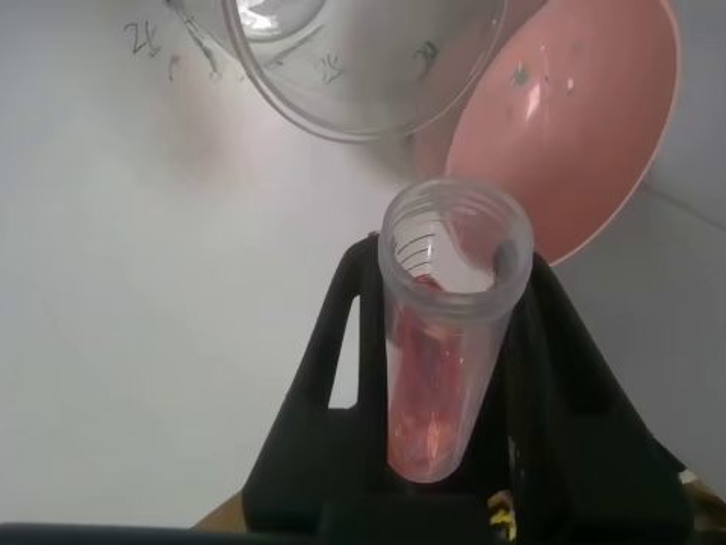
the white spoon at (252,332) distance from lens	Not in frame.
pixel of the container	(359,61)
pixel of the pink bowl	(584,123)
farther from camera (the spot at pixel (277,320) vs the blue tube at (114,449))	Not visible.
